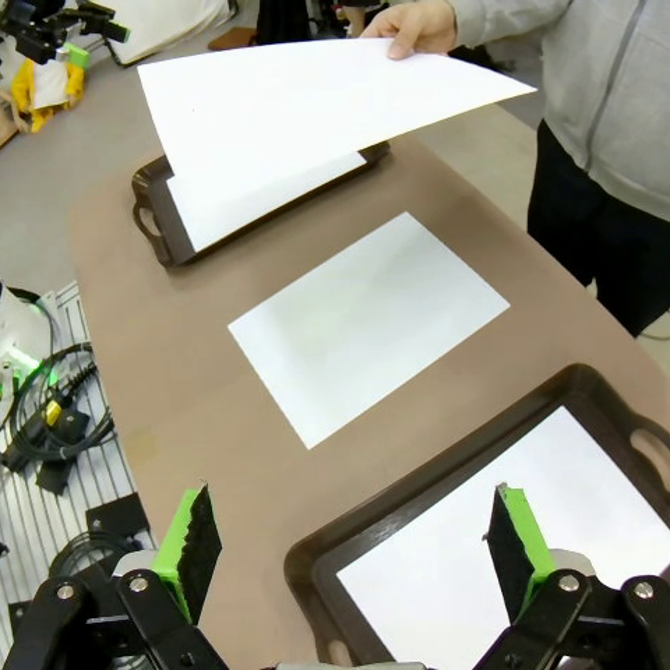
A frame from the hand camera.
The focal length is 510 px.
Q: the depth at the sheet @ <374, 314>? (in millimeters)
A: 621 millimeters
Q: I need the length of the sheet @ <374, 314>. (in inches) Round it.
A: 12 inches
